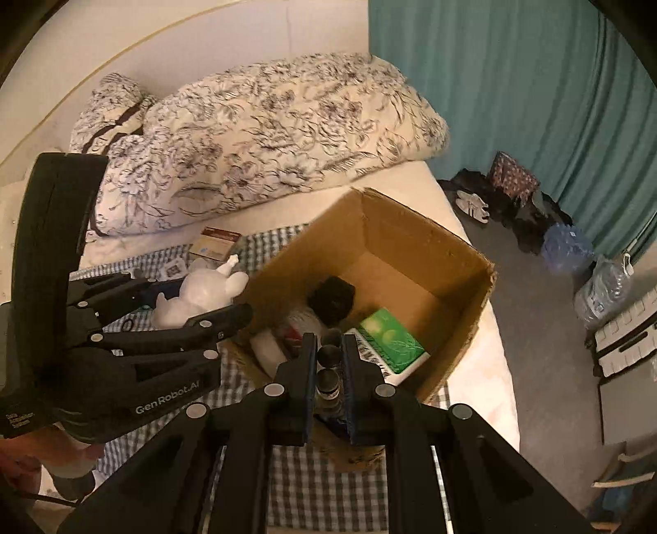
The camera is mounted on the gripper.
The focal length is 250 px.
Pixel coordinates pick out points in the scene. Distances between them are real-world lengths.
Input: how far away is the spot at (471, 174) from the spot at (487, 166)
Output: 167 mm.
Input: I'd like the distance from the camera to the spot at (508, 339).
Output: 838 mm.
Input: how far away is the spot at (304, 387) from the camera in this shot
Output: 82 mm.
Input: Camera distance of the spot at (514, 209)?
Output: 1115 mm.
